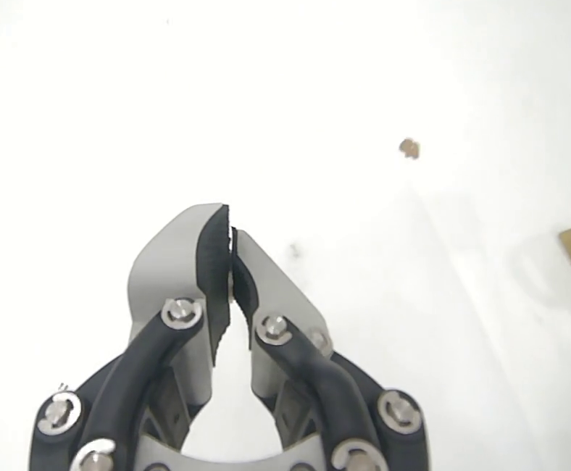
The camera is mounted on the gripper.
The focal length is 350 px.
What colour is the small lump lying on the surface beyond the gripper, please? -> Brown
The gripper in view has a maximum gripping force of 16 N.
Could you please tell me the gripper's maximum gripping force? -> The gripper's maximum gripping force is 16 N.
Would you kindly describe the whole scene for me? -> A two-fingered robot gripper reaches in from the bottom of the view over a bright, pale surface. The surface is mostly bare, with a small lump lying on it and part of another item just visible at the right edge.
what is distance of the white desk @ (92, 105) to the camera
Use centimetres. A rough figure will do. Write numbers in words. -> twenty-four centimetres
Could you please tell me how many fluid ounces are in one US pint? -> 16 US fluid ounces
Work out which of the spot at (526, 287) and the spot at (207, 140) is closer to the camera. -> the spot at (526, 287)
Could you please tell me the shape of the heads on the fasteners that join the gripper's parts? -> The fastener heads are round.
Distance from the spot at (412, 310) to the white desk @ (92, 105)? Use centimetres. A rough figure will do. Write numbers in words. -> twenty-six centimetres
